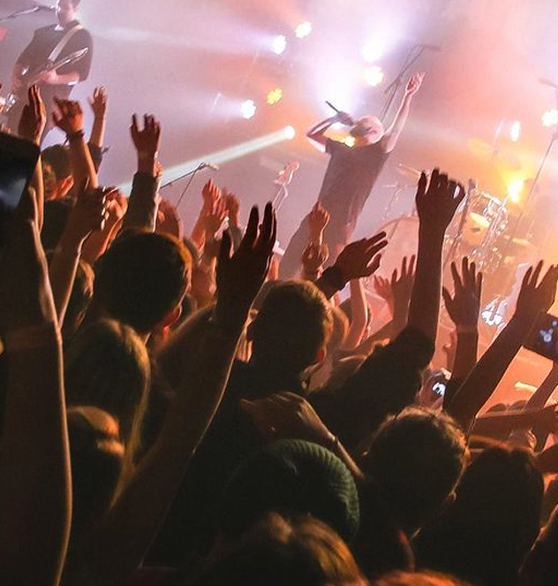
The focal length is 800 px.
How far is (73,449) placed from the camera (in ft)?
4.34

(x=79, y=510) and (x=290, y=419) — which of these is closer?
(x=79, y=510)

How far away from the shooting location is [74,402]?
1.50 m

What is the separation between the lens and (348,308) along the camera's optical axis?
13.6 feet

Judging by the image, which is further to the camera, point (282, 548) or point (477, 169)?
point (477, 169)

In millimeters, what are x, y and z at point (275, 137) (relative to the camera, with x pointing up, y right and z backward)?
(2699, -69, -13825)

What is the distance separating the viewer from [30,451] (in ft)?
3.79

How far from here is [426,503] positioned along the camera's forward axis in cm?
180

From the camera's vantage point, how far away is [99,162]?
148 inches

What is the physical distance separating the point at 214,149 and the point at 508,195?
487 cm

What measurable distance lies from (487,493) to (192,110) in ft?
40.2

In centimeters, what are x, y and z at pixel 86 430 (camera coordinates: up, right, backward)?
(-23, -33, -135)

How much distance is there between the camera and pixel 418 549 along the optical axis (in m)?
1.92

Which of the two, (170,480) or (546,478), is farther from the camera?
(546,478)

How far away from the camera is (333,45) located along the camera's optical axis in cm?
1392

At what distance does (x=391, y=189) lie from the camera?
13.7 m

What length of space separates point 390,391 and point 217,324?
3.05ft

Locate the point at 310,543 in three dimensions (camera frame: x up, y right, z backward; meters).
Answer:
(-0.37, 0.05, -1.18)

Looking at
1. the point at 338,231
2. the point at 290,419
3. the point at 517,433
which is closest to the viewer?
the point at 290,419

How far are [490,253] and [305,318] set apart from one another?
10056 millimetres

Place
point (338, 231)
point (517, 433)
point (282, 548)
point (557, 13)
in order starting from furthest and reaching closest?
point (557, 13), point (338, 231), point (517, 433), point (282, 548)

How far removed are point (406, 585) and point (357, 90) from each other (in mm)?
13520

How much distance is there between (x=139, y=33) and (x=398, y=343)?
452 inches
